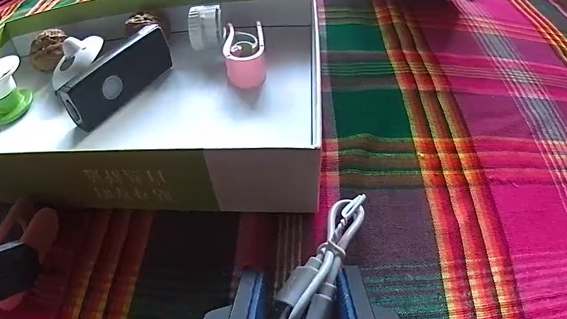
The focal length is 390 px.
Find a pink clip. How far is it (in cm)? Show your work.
Pixel: (241, 50)
Edges: (223, 56), (264, 54)
Span in the image = √((264 - 223)² + (56 - 54)²) = 41 px
Physical span ≈ 2.1 cm
Distance = focal length × physical span / span in the image = 390 × 2.1 / 41 = 20.0 cm
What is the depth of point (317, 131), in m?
0.124
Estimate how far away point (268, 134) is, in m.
0.174
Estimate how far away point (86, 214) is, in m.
0.150
